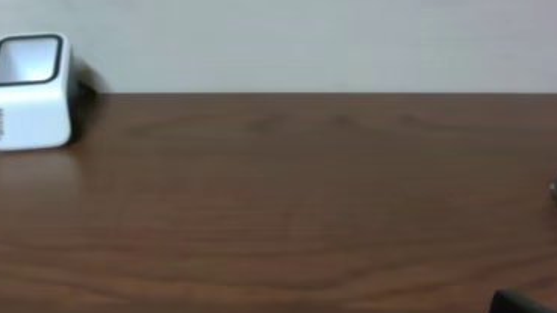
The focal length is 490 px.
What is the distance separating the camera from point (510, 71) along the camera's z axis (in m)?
0.62

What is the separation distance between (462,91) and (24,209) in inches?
20.09

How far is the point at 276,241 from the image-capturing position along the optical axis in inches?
14.75

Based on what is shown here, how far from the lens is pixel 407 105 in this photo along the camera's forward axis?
0.60 metres

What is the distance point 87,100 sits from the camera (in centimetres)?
58.8

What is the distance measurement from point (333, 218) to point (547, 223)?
16.6 centimetres

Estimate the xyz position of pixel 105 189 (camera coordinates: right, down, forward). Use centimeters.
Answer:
(-15.6, 3.0, 42.6)

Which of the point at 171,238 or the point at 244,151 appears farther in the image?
the point at 244,151

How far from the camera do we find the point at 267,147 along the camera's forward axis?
502 mm

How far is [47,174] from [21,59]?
0.432 feet

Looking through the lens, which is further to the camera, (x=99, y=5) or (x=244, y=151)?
(x=99, y=5)

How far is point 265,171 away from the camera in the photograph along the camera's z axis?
0.46 meters

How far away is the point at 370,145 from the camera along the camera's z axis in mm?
511

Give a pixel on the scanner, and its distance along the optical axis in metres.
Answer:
[26, 91], 0.444 metres

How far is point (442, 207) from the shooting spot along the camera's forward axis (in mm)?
421

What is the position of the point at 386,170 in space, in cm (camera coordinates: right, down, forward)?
(9.9, 1.3, 47.1)

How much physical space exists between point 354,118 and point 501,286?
26.1 cm

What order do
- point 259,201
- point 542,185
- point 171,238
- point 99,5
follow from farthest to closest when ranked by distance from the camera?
point 99,5 > point 542,185 > point 259,201 > point 171,238
